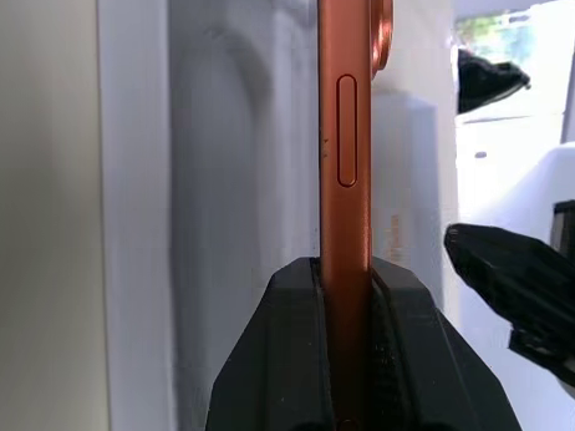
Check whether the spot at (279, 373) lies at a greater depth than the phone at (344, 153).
No.

